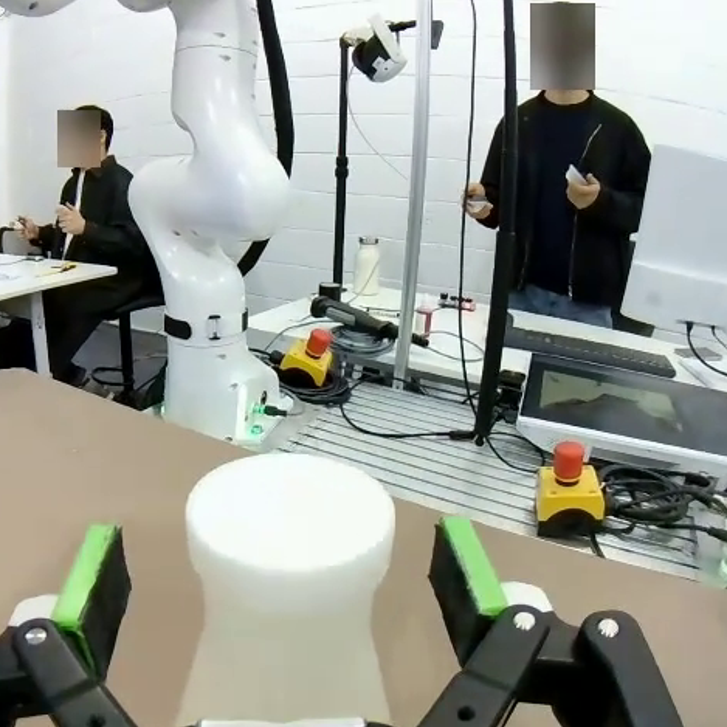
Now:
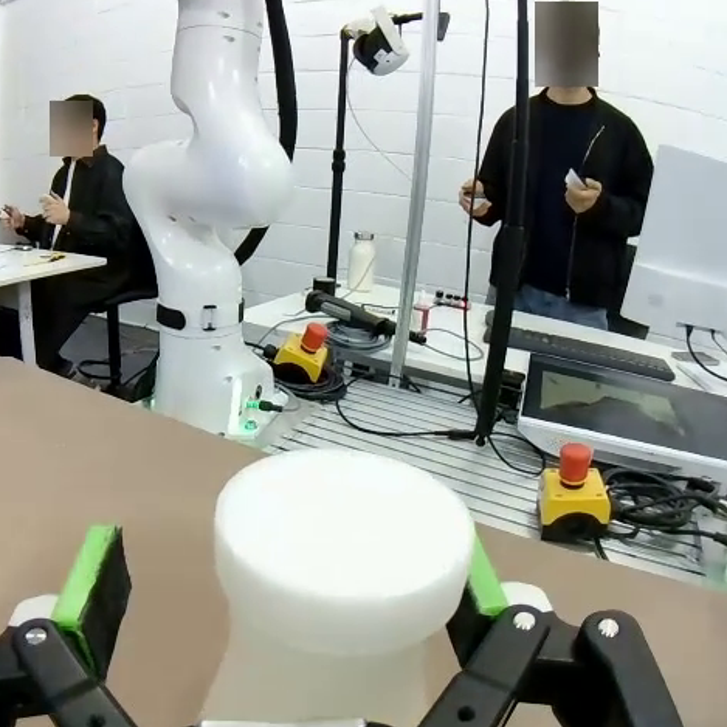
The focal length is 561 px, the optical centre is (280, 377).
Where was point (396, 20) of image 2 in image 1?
[392, 28]
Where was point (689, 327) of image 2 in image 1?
[689, 324]
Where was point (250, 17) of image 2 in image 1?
[245, 36]
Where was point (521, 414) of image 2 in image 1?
[520, 414]
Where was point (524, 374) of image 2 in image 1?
[525, 374]
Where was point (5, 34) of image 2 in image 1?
[11, 45]
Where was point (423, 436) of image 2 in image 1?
[426, 437]
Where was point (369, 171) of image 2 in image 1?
[372, 175]
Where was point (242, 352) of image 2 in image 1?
[247, 360]
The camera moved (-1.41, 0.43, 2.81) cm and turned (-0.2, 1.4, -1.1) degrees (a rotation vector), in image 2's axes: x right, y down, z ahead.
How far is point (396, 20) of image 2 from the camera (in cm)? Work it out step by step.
Same point in image 1: (392, 28)
Lens distortion: too large to triangulate
Depth by eye ≈ 105.4 cm
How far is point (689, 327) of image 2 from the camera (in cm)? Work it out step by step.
Same point in image 1: (689, 324)
Lens distortion: too large to triangulate
Depth by eye ≈ 93.4 cm
